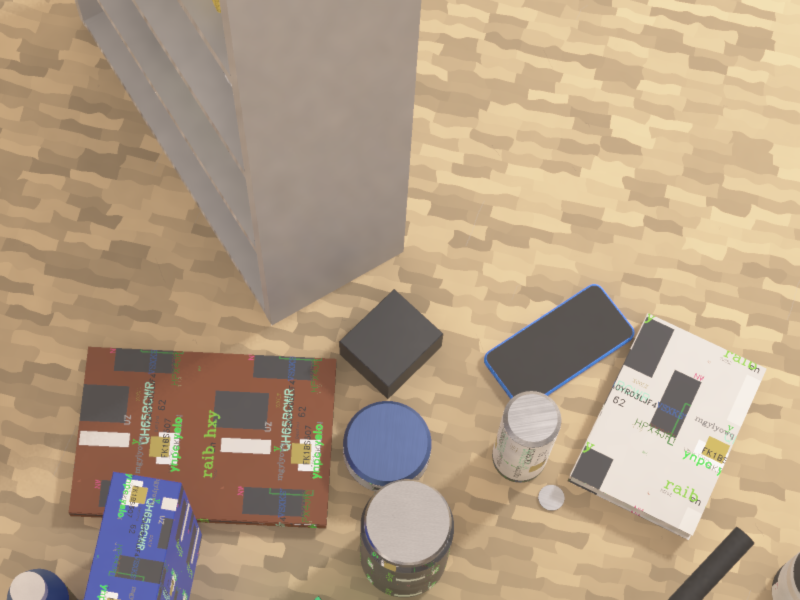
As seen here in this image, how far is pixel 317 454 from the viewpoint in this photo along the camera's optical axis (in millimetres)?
1581

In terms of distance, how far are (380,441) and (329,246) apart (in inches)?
7.61

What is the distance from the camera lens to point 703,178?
171.1cm

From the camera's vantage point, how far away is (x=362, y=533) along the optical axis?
1443 mm

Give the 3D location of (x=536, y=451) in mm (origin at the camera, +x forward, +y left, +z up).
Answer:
(1481, -124, -137)

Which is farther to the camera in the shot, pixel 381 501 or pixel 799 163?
pixel 799 163

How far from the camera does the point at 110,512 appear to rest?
136.4 cm

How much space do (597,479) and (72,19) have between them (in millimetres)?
745

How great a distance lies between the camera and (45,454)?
1587 millimetres

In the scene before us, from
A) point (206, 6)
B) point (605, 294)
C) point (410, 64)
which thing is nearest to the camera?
point (206, 6)

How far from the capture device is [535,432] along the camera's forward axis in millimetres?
1468

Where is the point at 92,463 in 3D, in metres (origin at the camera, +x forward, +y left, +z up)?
(1.572, 0.296, -0.157)

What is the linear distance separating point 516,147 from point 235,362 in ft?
1.235

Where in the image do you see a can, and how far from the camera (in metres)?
(526, 436), 1.467 metres

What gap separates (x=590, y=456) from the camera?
1.579m

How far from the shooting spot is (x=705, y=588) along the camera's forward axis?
1.443 metres

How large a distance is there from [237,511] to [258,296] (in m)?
0.221

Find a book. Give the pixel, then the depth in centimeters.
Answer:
[209,432], 158.6 centimeters

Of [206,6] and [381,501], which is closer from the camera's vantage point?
[206,6]
